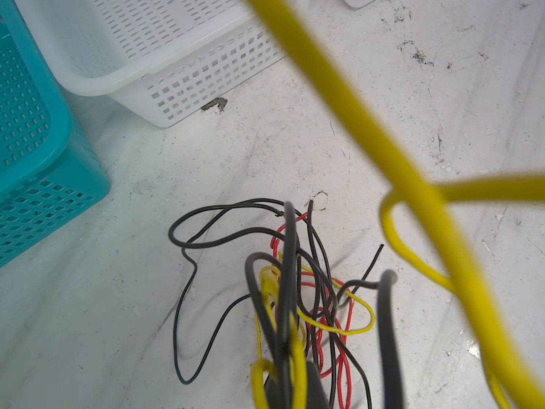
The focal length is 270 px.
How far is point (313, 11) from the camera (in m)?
0.352
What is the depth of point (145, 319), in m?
0.254
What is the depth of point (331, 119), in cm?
30.5
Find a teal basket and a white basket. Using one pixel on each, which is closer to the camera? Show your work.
Teal basket: at (10, 172), depth ≈ 18.2 cm
White basket: at (210, 35), depth ≈ 21.0 cm
Compare the depths: 18.2 < 21.0
Closer: teal basket
